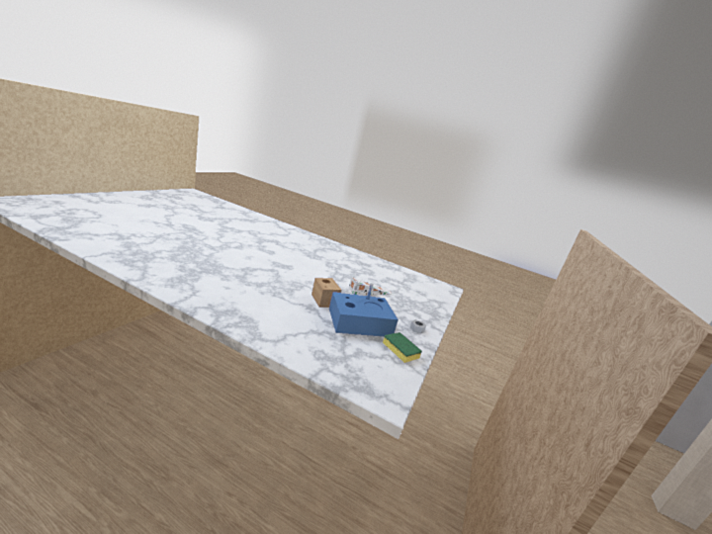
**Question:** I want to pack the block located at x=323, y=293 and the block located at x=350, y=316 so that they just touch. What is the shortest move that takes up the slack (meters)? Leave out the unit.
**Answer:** 0.01

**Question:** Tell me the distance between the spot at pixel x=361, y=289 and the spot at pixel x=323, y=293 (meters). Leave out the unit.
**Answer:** 0.19

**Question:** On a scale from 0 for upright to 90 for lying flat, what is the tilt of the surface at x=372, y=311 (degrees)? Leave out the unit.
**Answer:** 87

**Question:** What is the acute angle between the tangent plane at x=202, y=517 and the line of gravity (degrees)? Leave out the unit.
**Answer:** 90

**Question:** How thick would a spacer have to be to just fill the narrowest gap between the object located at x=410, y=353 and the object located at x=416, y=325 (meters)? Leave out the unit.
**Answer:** 0.08

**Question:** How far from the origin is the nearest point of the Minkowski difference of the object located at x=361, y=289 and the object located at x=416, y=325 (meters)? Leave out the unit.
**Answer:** 0.19

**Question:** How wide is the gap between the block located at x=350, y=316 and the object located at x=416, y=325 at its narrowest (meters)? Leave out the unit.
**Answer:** 0.07

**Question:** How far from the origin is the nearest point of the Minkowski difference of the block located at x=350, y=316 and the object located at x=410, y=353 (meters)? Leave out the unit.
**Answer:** 0.01

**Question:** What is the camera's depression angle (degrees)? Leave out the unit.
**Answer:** 20

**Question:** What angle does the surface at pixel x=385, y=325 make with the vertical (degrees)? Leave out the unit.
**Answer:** 0

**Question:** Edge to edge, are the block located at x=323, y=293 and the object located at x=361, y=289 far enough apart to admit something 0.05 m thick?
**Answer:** Yep

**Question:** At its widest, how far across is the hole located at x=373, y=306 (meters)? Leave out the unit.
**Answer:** 0.05

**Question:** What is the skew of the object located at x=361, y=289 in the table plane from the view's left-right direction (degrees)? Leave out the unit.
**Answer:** 25

